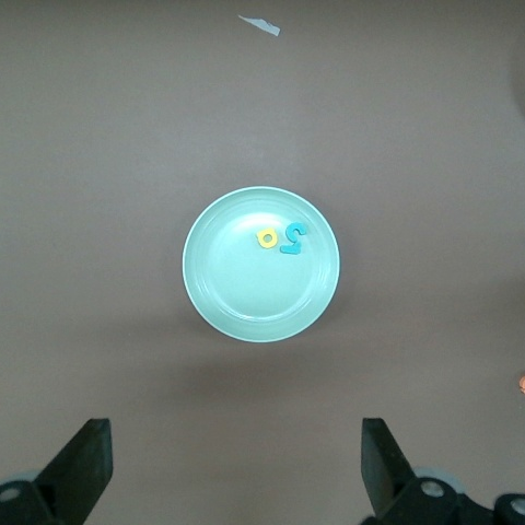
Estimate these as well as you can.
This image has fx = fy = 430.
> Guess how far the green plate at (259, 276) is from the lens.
55.6 cm
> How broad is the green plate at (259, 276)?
19.8 cm
